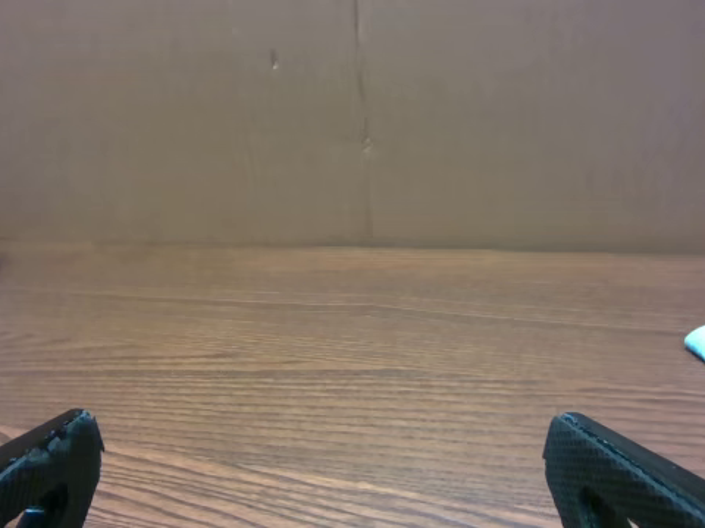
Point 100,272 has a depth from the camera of 62.8 cm.
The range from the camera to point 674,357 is 40.8 cm.
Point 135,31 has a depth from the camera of 56.1 cm.
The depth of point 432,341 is 44.6 cm.
